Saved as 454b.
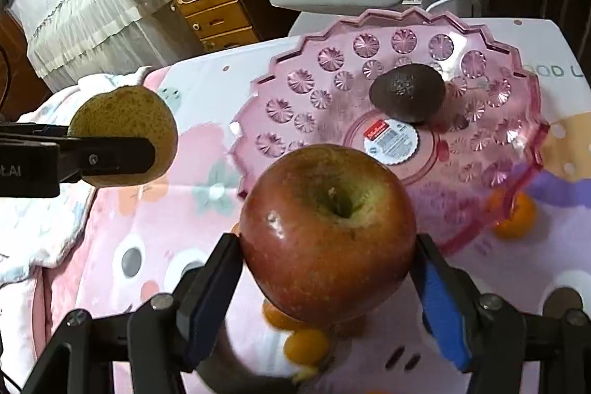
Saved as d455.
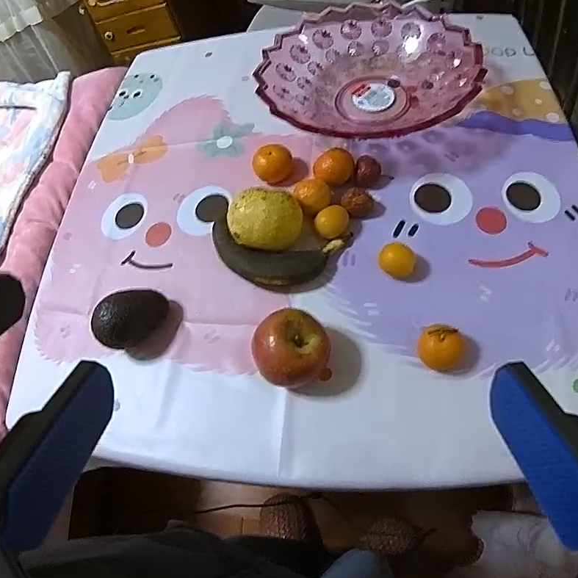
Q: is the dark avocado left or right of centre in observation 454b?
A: Right
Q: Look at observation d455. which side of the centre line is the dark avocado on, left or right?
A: Left
